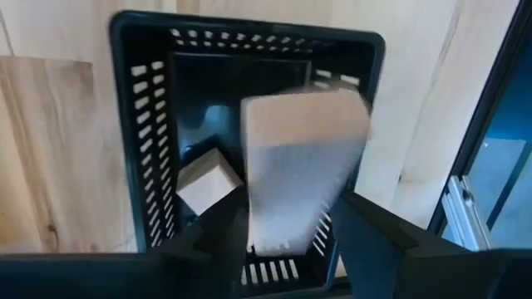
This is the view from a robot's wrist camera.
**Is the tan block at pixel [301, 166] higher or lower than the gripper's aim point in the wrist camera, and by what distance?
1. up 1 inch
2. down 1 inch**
1

